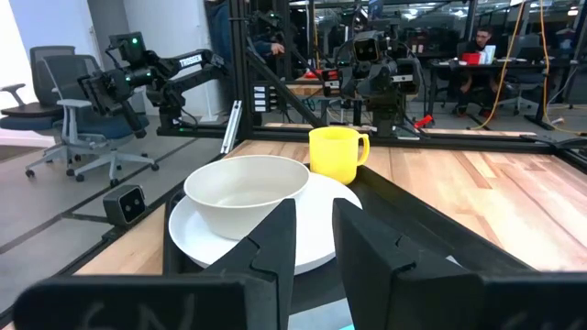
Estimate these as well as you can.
camera to the spot at column 458, row 102 distance pls
387.5cm
distance camera the spot at column 212, row 221
36.0cm
From the camera's viewpoint, is the spot at column 499, row 60 closer in than the spot at column 260, row 126? Write 1 for yes and 0 for no.
0
Report the depth value at the spot at column 555, row 169.
57.4cm
How much distance separates the camera from the spot at column 548, row 122?
352.6cm
Find the distance between the spot at column 242, row 52 and the camera.
75.1cm
Q: distance between the spot at column 548, row 122 and the spot at column 212, row 221?
451.0cm
